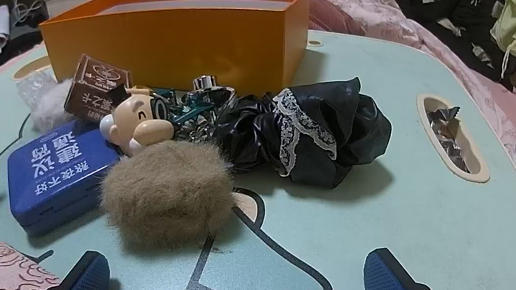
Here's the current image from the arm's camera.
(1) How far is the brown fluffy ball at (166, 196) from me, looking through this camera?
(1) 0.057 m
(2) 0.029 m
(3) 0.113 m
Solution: (3) 0.113 m
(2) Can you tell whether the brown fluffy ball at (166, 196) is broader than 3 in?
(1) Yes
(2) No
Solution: (2) No
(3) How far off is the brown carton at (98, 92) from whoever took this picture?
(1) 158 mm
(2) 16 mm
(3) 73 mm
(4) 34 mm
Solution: (1) 158 mm
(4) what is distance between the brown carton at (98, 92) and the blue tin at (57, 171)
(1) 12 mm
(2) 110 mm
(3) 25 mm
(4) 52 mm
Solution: (4) 52 mm
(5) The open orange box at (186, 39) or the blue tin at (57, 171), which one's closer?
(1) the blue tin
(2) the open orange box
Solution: (1) the blue tin
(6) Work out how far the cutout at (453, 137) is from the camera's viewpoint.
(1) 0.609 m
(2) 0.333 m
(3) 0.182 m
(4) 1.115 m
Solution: (3) 0.182 m
